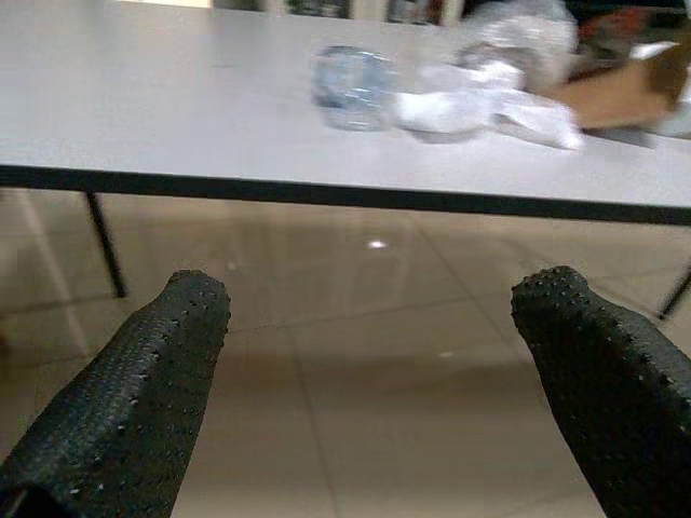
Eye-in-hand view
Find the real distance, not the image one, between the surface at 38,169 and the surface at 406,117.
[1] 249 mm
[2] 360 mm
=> 1
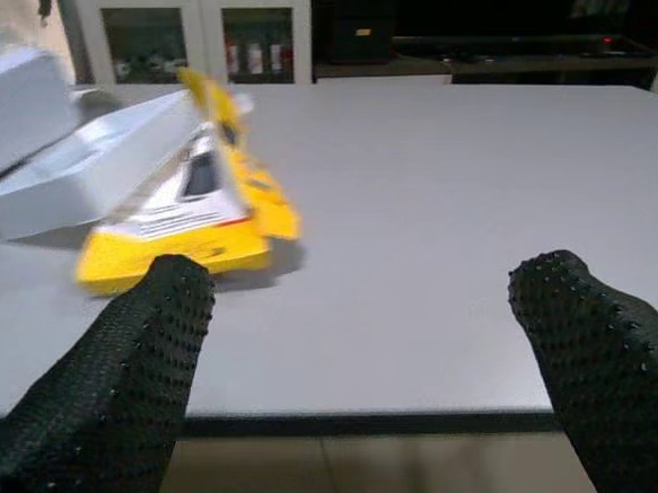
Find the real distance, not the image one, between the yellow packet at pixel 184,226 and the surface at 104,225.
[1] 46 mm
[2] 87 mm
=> 1
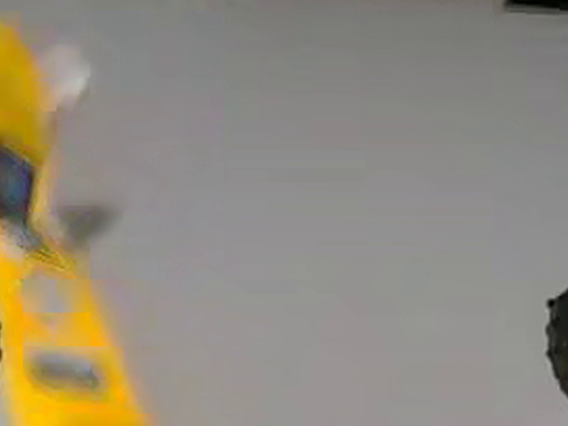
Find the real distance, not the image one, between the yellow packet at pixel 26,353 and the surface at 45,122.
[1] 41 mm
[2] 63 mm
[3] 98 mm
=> 3
